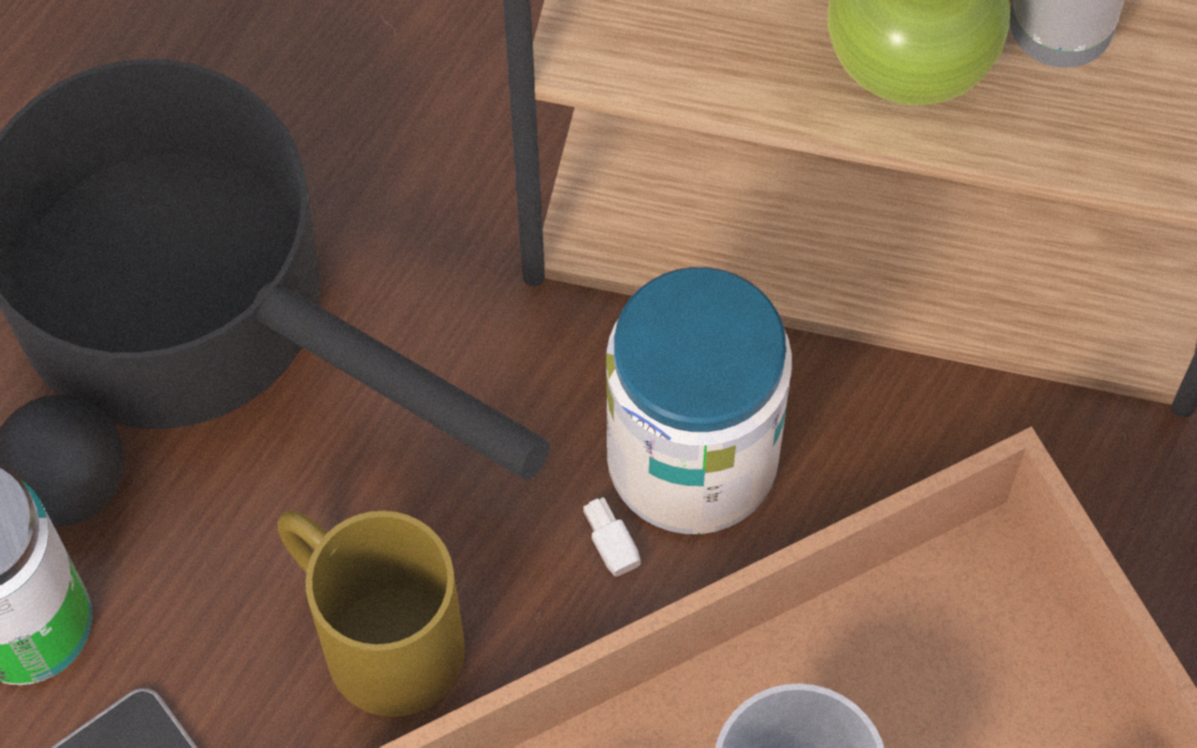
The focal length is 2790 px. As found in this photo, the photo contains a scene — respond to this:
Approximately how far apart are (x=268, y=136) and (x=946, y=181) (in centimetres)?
36.3

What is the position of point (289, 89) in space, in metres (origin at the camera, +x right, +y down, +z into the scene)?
(-0.171, -0.157, 1.540)

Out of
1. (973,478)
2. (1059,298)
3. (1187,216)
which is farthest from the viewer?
(1059,298)

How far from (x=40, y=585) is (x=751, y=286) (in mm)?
364

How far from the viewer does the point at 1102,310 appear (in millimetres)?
1468

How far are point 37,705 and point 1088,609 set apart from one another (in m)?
0.527

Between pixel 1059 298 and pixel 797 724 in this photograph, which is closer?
pixel 797 724

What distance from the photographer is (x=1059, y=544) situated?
1.384 m

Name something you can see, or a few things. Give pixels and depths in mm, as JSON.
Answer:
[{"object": "ball", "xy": [64, 455], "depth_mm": 1382}, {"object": "pot", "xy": [181, 250], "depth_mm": 1495}]

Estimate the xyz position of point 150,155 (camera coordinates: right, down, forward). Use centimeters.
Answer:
(-24.4, -11.9, 151.9)

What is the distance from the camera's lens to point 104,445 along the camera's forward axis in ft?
4.579

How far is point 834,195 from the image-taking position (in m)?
1.496

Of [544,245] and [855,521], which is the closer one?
[855,521]

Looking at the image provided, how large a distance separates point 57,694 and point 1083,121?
579 mm

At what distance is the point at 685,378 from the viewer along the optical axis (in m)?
1.310

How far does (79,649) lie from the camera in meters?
1.398

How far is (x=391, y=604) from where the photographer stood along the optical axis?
4.634 feet

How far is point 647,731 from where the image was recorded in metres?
1.386
